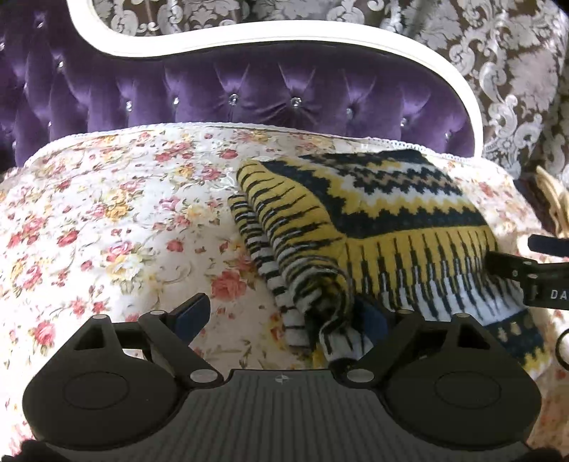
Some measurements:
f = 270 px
Prompt: distance camera the floral bedspread at x=117, y=220
(A) 14cm (B) 21cm (C) 9cm (D) 6cm
Response: B

Prompt: Find the distance between the purple tufted headboard at x=249, y=96 and the camera.
(A) 52cm (B) 35cm (C) 16cm (D) 24cm
Response: B

Prompt: The purple tufted headboard at x=249, y=96 and the floral bedspread at x=117, y=220: distance?
(A) 13cm (B) 102cm (C) 52cm (D) 26cm
Response: D

Prompt: Camera distance of point x=442, y=231?
(A) 9cm (B) 16cm (C) 5cm
Response: B

Prompt: Compare the depth of point x=141, y=209 and point x=490, y=221. Which is farther?
(A) point x=141, y=209 (B) point x=490, y=221
Response: B

Prompt: Range to point x=256, y=136?
(A) 34cm (B) 22cm
Response: A

Prompt: Depth of point x=460, y=201 from the viewer?
(A) 11cm (B) 19cm (C) 35cm
Response: B

Prompt: Depth to point x=158, y=67, please.
(A) 33cm (B) 15cm
Response: A

